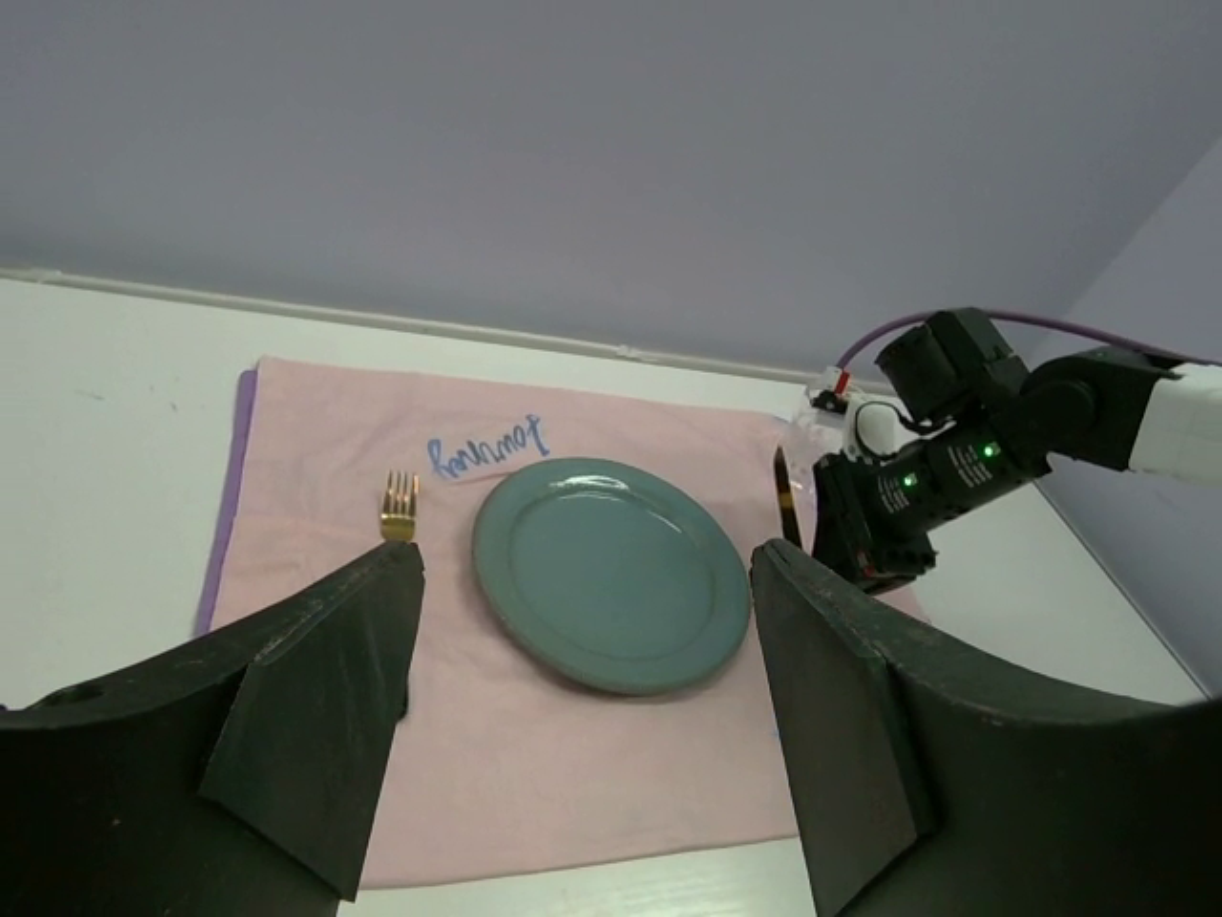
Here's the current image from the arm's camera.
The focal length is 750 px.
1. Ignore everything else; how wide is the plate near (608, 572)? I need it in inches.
8.5 inches
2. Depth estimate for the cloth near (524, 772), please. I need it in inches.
17.5 inches
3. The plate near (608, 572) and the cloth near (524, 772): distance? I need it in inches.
6.6 inches
